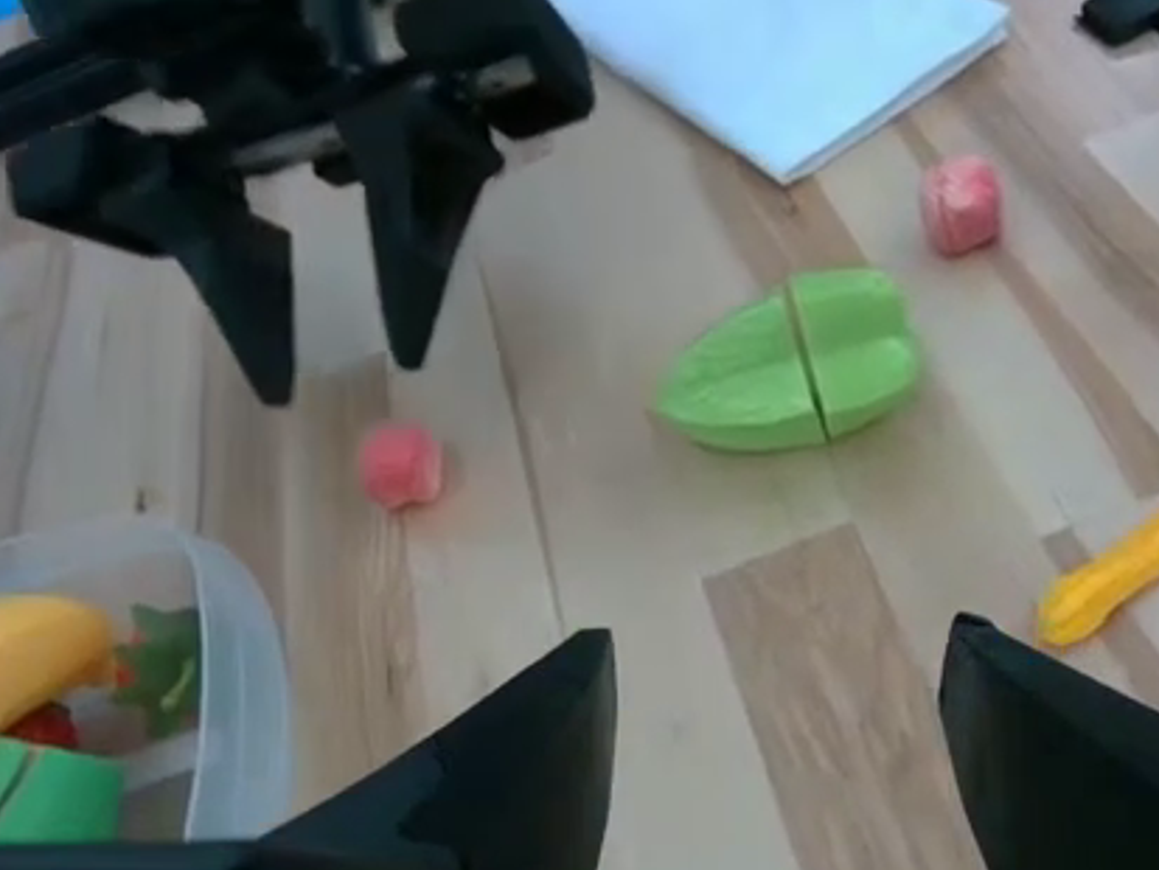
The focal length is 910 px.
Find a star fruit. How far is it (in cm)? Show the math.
Pixel: (792, 363)
Edges: (677, 428), (908, 312)
Size in pixels = sqrt((908 - 677)**2 + (428 - 312)**2) = 258 px
True size ~ 7.2 cm
Distance = focal length * true size / size in pixels = 910 * 7.2 / 258 = 25.4 cm
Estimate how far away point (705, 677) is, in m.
0.246
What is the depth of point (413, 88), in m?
0.254
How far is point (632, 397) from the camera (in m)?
0.306
